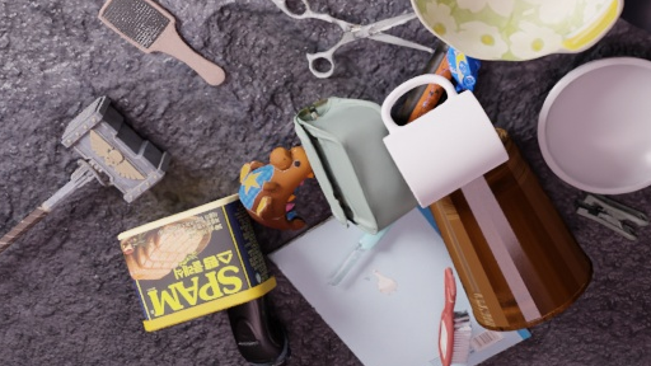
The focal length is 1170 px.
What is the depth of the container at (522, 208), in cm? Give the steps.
Endpoints: (498, 130), (591, 280)
Physical size ≈ 17.6 cm
Apparent size = √((591 - 498)² + (280 - 130)²) = 176 px
Distance = focal length × physical size / apparent size = 1170 × 17.6 / 176 = 117.0 cm
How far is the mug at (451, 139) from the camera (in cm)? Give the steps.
Endpoints: (405, 81), (466, 186)
Physical size ≈ 11.1 cm
Apparent size = √((466 - 405)² + (186 - 81)²) = 121 px
Distance = focal length × physical size / apparent size = 1170 × 11.1 / 121 = 107.3 cm
